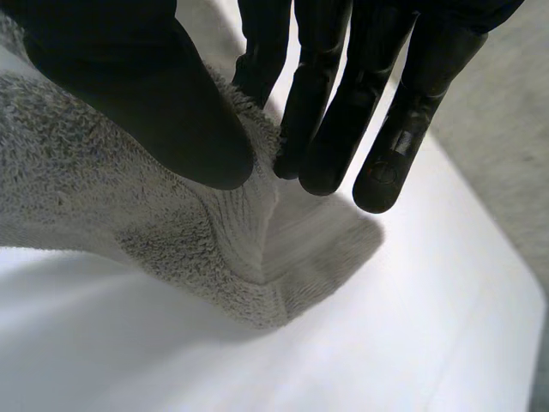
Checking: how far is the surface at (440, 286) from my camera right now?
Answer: 424 millimetres
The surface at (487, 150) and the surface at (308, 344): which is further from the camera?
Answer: the surface at (487, 150)
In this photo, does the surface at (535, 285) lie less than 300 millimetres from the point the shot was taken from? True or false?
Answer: false
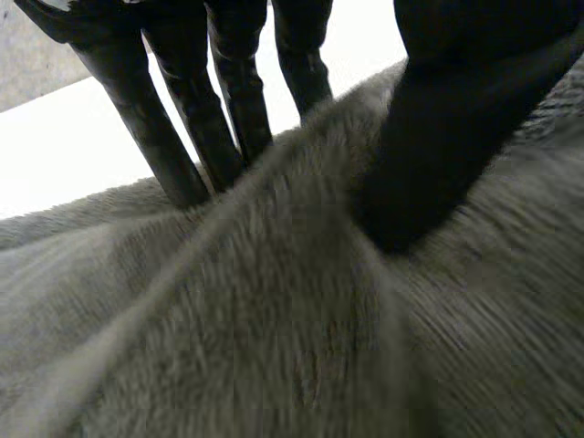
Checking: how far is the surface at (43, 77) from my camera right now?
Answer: 506 millimetres
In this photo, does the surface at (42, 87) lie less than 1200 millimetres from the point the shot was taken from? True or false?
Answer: true
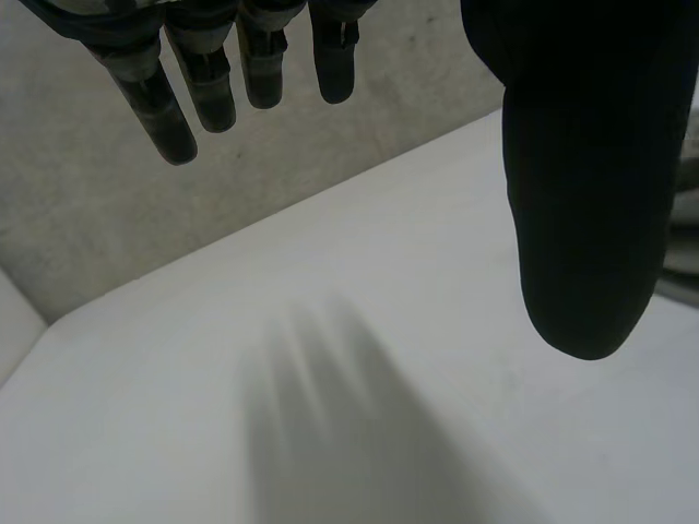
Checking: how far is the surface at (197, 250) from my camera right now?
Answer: 648 millimetres
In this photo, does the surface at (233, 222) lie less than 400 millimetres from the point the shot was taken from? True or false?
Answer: false
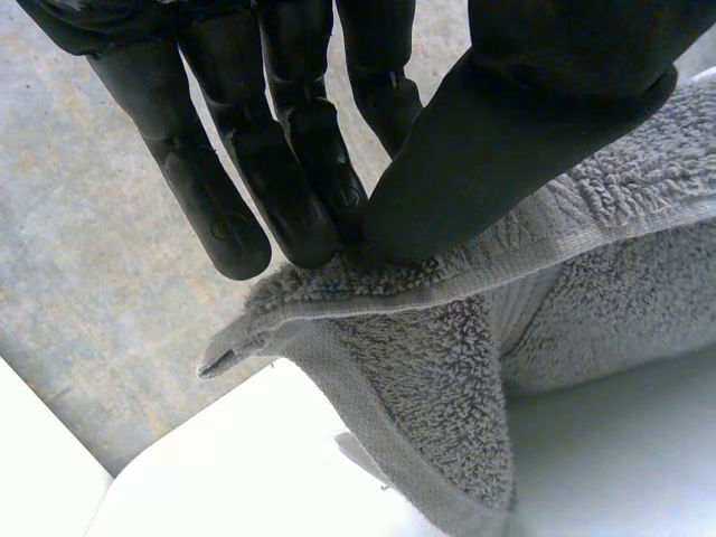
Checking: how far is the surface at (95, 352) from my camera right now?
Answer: 629 millimetres
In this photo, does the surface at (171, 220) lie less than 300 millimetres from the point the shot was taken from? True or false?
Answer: false
